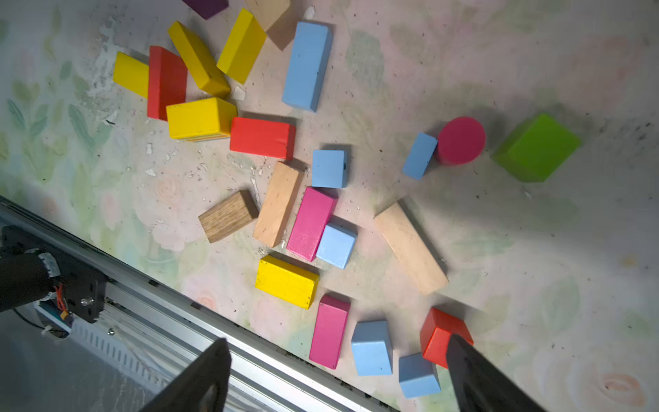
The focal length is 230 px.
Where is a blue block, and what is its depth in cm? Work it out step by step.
Location: (312, 43)
Endpoints: (289, 62), (325, 69)
Size in pixels = √((325 - 289)² + (69 - 62)²) = 37 px
Actual size ≈ 3.1 cm
Depth = focal length · actual size / size in pixels = 230 · 3.1 / 37 = 19.3 cm
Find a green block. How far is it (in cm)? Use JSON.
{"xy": [541, 143], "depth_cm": 14.8}
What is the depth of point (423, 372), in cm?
19.2
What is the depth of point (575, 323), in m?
0.181
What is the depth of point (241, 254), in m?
0.252
